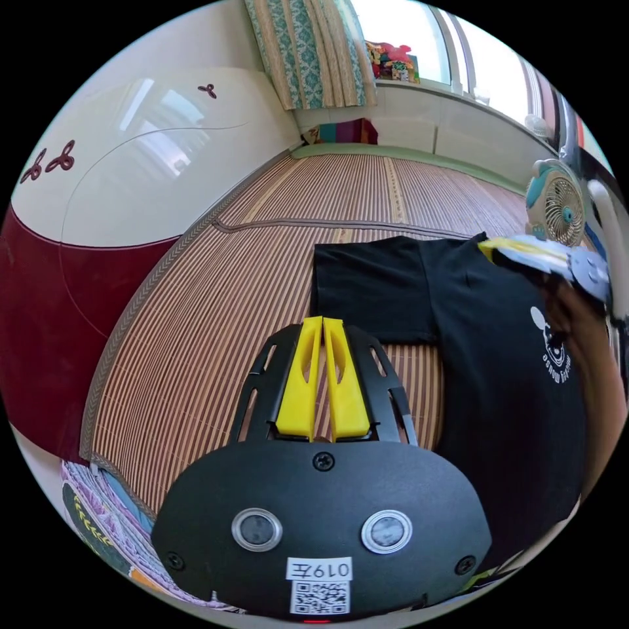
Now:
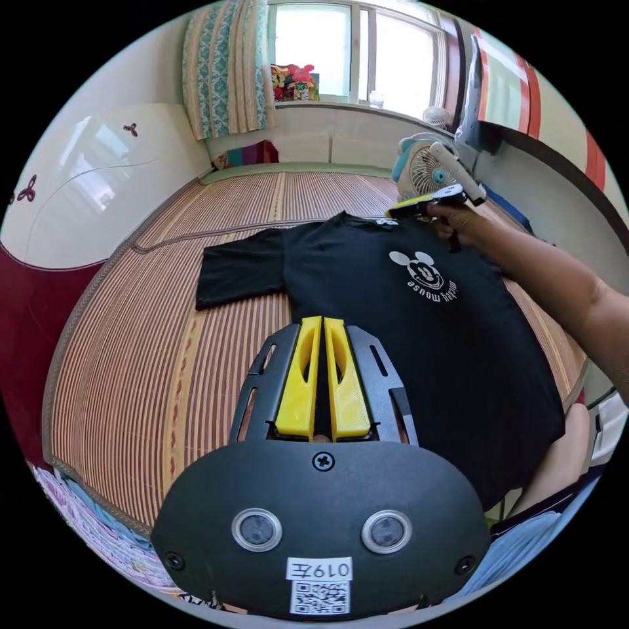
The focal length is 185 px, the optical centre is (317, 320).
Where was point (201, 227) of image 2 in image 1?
[304, 213]
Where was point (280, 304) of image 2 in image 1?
[427, 362]
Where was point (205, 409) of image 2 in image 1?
hidden
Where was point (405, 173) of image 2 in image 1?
[540, 201]
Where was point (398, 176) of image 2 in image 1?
[533, 202]
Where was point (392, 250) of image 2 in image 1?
[532, 304]
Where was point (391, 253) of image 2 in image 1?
[532, 309]
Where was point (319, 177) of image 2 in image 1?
[431, 171]
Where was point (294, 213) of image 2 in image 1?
[422, 217]
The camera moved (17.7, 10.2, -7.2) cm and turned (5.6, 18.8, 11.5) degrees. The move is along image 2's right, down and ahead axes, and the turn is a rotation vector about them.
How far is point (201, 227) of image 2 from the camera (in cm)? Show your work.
Match in image 1: (304, 213)
Lens distortion: too large to triangulate
Depth by eye ≈ 59.1 cm
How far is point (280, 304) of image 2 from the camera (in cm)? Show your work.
Match in image 1: (427, 362)
Lens distortion: too large to triangulate
Depth by eye ≈ 37.8 cm
